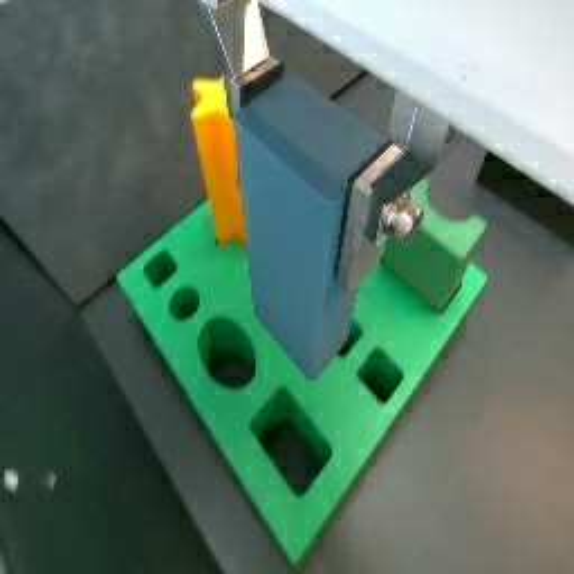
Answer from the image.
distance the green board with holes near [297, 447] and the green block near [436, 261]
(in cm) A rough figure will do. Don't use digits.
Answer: fifteen centimetres
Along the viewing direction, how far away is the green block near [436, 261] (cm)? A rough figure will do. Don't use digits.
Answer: twenty-six centimetres
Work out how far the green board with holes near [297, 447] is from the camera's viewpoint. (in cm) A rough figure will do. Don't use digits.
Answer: twenty-nine centimetres
